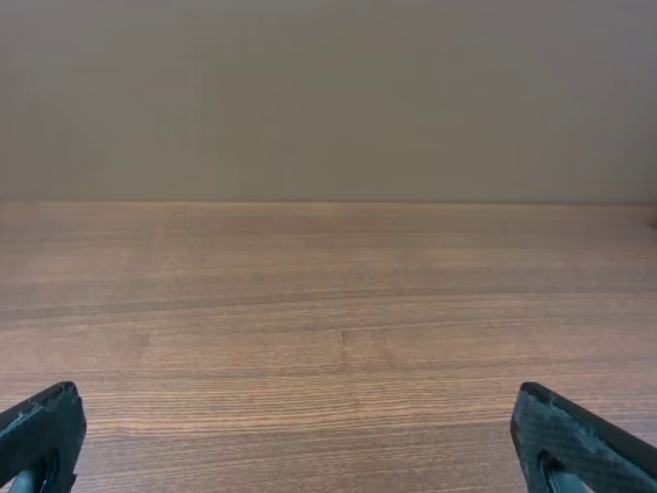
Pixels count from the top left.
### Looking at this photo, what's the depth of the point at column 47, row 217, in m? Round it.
0.54

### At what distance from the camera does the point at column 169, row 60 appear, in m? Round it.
0.51

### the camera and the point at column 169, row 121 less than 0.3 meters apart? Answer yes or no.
No

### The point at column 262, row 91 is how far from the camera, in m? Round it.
0.54

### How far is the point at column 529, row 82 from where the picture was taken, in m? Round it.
0.59

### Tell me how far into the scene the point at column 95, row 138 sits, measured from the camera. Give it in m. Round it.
0.54

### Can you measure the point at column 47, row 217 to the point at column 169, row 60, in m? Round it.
0.25

